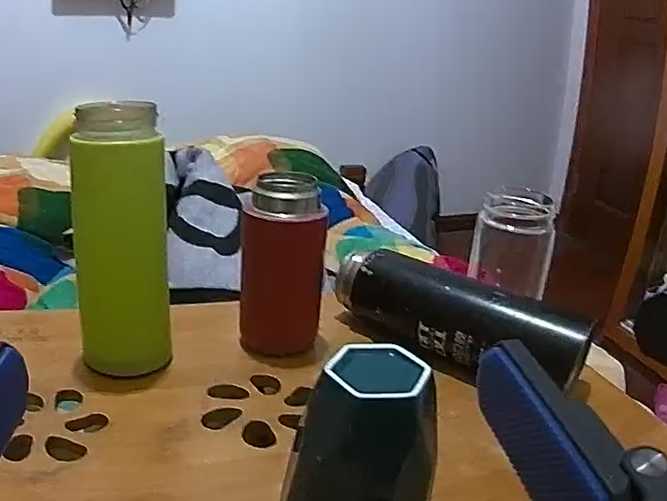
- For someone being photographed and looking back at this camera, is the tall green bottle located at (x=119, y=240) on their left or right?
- right
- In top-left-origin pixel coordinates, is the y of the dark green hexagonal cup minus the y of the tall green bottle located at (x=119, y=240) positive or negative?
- positive
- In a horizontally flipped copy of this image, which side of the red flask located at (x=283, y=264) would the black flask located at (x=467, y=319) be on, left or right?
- left
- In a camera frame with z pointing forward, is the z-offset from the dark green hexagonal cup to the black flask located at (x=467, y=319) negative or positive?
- positive
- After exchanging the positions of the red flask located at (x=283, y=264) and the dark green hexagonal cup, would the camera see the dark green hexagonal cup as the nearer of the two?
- no
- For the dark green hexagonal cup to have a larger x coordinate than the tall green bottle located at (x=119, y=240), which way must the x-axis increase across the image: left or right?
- right
